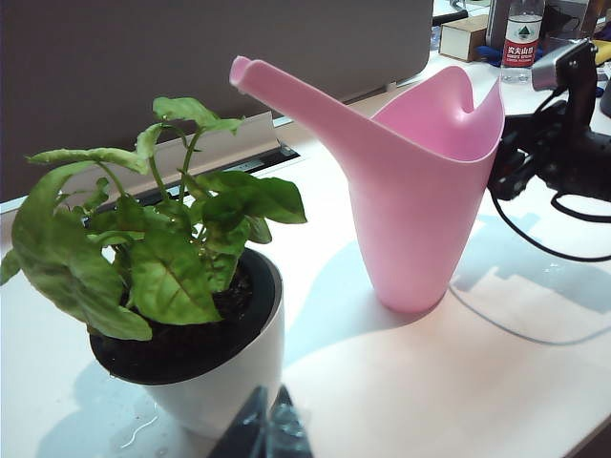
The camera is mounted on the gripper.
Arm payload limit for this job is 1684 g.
Is the camera closer to the small box located at x=464, y=39 than to the point at x=450, y=429?
Answer:
No.
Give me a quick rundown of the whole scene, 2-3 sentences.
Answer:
A leafy green plant in a white pot sits on a white table next to a pink watering can with a long spout. A dark mechanical device with black cables is at the right, and a grey panel stands behind the plant. A water bottle and a small box are in the background.
In this image, is the point at x=333, y=26 over 50 cm away from the camera?
Answer:
Yes.
By what amount is the point at x=38, y=314 deeper than the can located at x=420, y=209? In centimeters, please.
Answer:
Around 16.5 cm, I think.
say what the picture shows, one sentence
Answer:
A potted green plant and a pink watering can on a white table, with a dark robotic-looking device and some cables at the right.
What's the straight distance from the small box located at x=464, y=39 over to the can located at x=420, y=209? In centimeters, please.
Answer:
Around 90.3 cm.
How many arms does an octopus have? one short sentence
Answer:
An octopus has eight arms.
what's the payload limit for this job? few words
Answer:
1684 g
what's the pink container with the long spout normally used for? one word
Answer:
Watering
